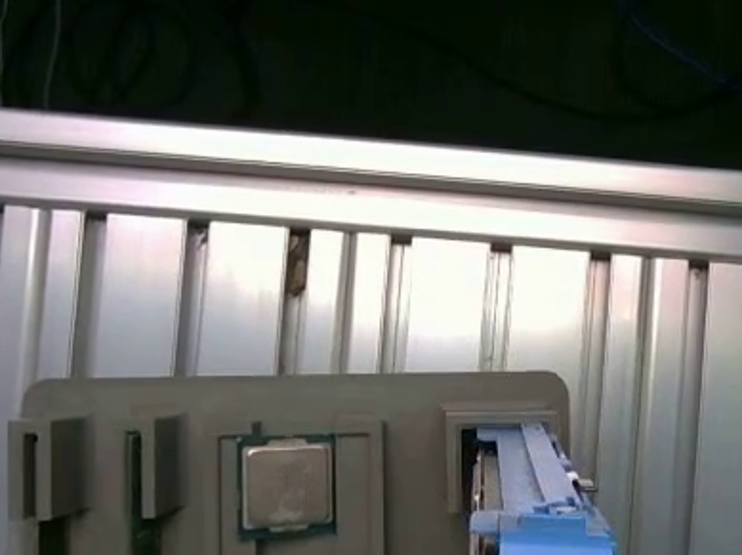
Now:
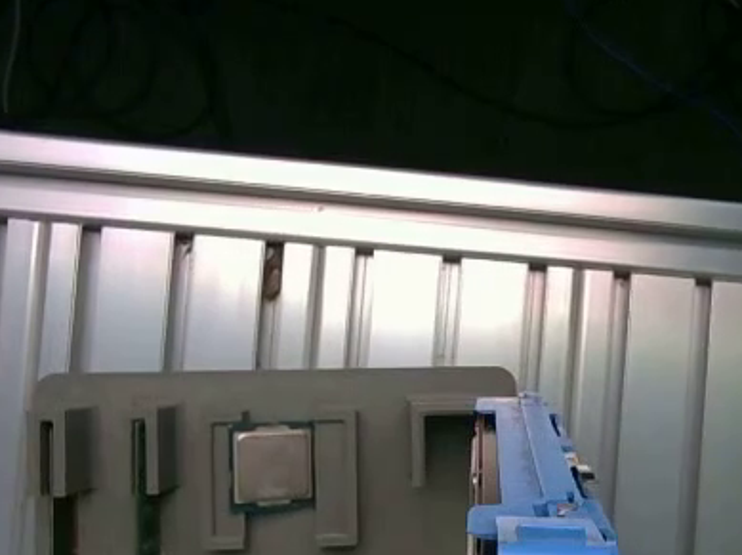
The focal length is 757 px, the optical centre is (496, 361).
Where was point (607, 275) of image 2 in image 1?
[681, 265]
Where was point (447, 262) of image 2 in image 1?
[496, 251]
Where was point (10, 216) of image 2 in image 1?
[6, 203]
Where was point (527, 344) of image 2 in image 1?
[589, 344]
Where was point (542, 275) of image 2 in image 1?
[606, 265]
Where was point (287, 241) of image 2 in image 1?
[313, 228]
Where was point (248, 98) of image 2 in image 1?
[287, 97]
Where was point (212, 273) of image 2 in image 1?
[229, 266]
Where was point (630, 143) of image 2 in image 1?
[681, 138]
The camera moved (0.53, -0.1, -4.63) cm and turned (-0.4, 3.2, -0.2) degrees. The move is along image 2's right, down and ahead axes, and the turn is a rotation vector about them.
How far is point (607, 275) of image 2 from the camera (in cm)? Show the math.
In image 1: (681, 265)
Lens distortion: small
Without the rotation = (681, 265) rotated by (0.4, -3.2, 0.2) degrees = (637, 261)
Shift in x = 637 - 607 = 30 px
Pixels from centre = 637 - 496 = 141 px
Depth = (focal length * move right - pixels from centre * move ahead) / shift = (757 * 0.53 - 141 * (-4.63)) / 30 = (401.21 - (-652.83)) / 30 = 1054.04 / 30 = 35.1 cm
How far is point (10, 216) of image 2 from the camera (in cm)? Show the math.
In image 1: (6, 203)
Lens distortion: small
Without the rotation = (6, 203) rotated by (0.4, -3.2, 0.2) degrees = (-57, 189)
Shift in x = -57 - 10 = -67 px
Pixels from centre = -57 - 496 = -553 px
Depth = (focal length * move right - pixels from centre * move ahead) / shift = (757 * 0.53 - (-553) * (-4.63)) / (-67) = (401.21 - 2560.39) / (-67) = -2159.18 / (-67) = 32.2 cm
